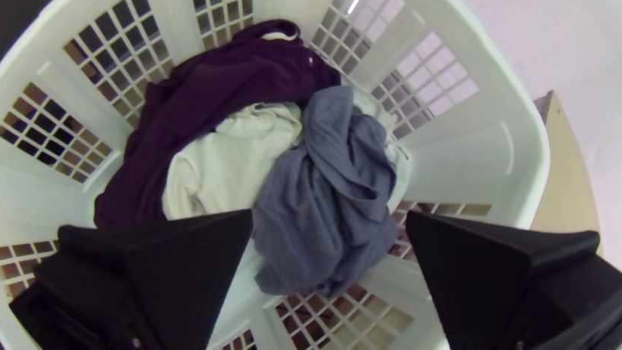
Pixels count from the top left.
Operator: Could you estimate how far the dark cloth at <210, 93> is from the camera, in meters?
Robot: 0.257 meters.
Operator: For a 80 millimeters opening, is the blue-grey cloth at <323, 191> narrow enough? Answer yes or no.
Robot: No.
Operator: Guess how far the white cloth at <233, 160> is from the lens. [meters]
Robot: The camera is 0.255 meters from the white cloth at <233, 160>.
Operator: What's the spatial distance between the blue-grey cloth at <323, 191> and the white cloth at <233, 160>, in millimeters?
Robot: ~97 millimeters
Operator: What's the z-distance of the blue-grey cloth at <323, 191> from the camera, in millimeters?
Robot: Roughly 251 millimeters from the viewpoint.
